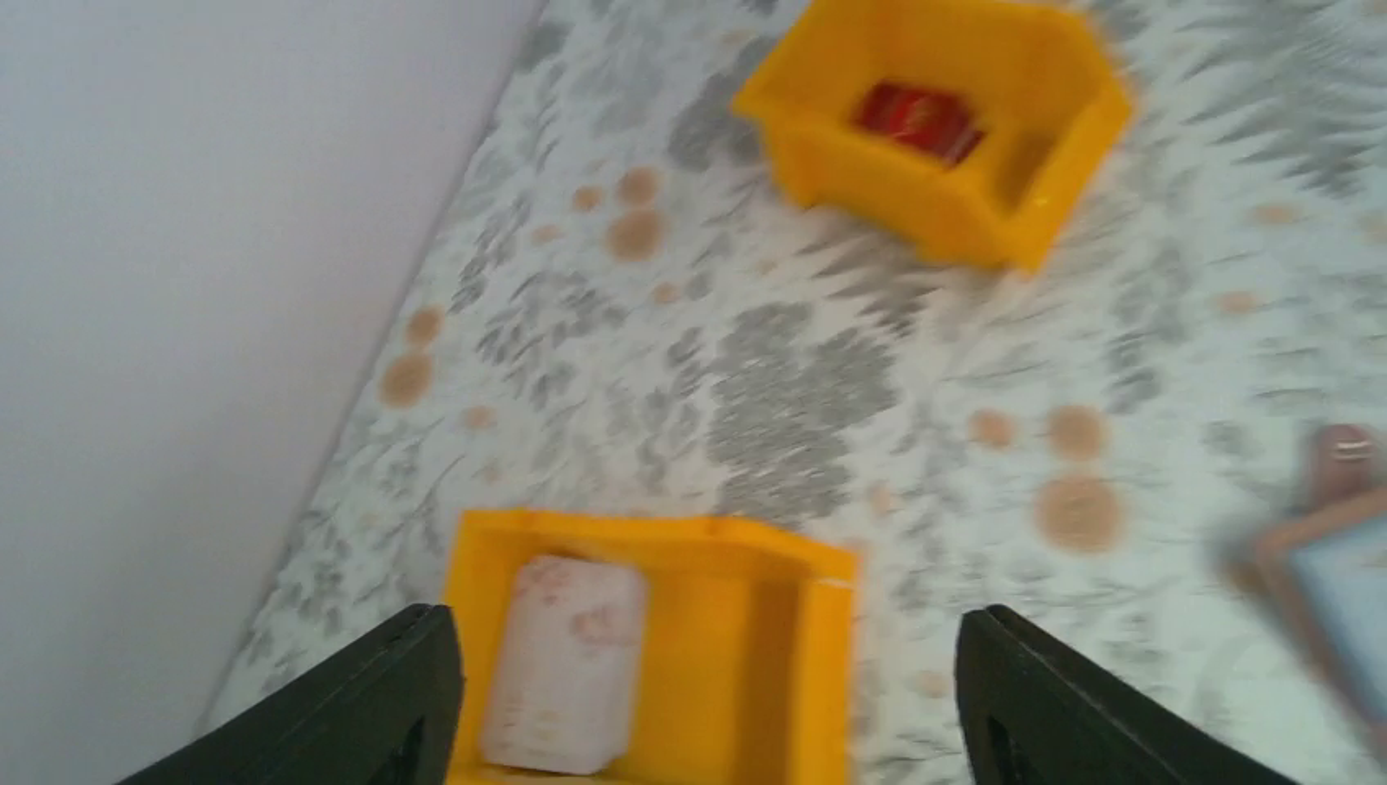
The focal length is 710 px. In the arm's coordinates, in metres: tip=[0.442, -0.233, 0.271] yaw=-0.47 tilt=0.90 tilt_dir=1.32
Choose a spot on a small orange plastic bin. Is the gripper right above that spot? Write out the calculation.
Small orange plastic bin: pixel (1003, 53)
Where the gripper would land: (866, 696)
Gap right in the picture ~ 0.112 m
Gap up in the picture ~ 0.321 m
Picture right, in the arm's axes = (cos(yaw), sin(yaw)) = (cos(-0.47), sin(-0.47)) = (0.892, -0.453)
Picture up, in the arm's axes = (-sin(yaw), cos(yaw)) = (0.453, 0.892)
Move = gap right * picture right + gap up * picture up = 0.112 * (0.892, -0.453) + 0.321 * (0.453, 0.892) = (0.245, 0.236) m
Goal = tip + move = (0.442, -0.233) + (0.245, 0.236) = (0.687, 0.003) m
Length of the move = sqrt(0.245**2 + 0.236**2) = 0.340 m
Lined up (within 0.02 m)? 0.340 >= 0.02, so no
